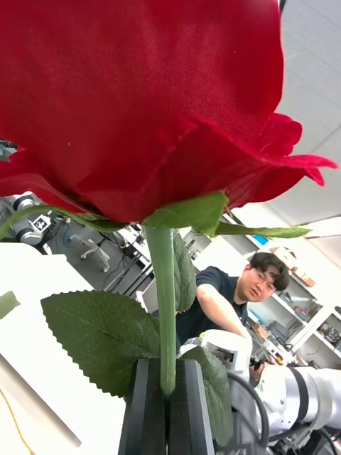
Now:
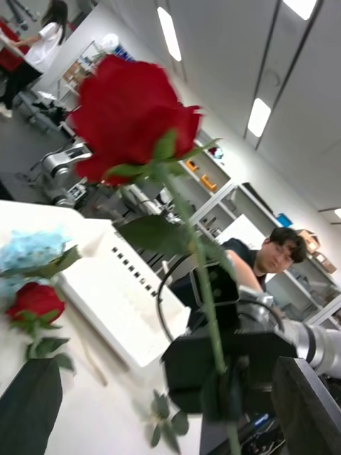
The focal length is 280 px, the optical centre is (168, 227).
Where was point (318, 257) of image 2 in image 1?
[297, 271]
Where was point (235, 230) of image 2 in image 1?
[213, 252]
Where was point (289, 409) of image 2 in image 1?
on the gripper
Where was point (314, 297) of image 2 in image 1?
[297, 313]
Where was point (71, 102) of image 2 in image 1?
hidden
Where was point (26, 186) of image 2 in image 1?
out of view
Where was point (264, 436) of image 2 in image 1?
out of view
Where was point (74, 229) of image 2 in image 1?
[14, 271]
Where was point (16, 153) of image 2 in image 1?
out of view
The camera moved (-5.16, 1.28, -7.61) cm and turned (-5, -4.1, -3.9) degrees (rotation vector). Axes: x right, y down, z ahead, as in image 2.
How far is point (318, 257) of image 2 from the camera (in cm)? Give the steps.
Same point in image 1: (297, 271)
Lens distortion: small
With the camera's turn undone = (297, 271) rotated by (5, 4.1, 3.9) degrees = (318, 257)
Parallax in x = 318 - 318 = 0 px, too small to triangulate
Estimated depth ≈ 509.2 cm
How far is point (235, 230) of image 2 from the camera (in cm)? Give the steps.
Same point in image 1: (213, 252)
Lens distortion: small
With the camera's turn undone = (213, 252) rotated by (5, 4.1, 3.9) degrees = (233, 231)
Parallax in x = 233 - 235 = -2 px, too small to triangulate
Estimated depth ≈ 319.2 cm
